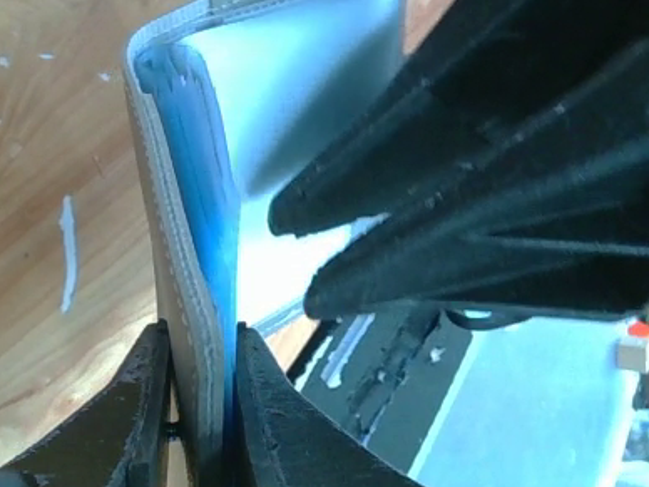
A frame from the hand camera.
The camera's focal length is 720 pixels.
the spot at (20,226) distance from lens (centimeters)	18.8
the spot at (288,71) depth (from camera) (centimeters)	16.8
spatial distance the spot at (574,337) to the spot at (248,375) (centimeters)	62.3
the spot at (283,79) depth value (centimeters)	16.9
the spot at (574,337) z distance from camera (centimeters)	68.7
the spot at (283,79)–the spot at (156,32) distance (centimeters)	3.6
